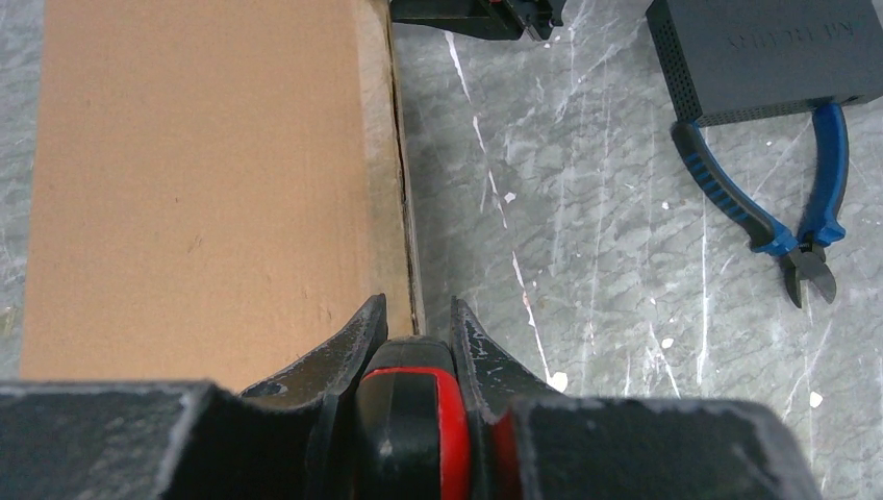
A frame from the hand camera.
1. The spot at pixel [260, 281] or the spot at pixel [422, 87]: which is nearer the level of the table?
The spot at pixel [422, 87] is lower.
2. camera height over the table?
It's 290 millimeters up.
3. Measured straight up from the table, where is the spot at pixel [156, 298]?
It's 52 millimeters up.
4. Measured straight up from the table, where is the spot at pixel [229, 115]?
It's 60 millimeters up.
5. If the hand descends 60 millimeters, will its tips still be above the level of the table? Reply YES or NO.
YES.
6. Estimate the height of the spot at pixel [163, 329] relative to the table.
Its height is 51 millimeters.
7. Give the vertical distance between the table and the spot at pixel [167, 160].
Its height is 57 millimeters.
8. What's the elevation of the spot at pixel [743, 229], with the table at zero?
It's 0 millimeters up.
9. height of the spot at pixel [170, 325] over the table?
Its height is 51 millimeters.
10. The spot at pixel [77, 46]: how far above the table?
It's 60 millimeters up.
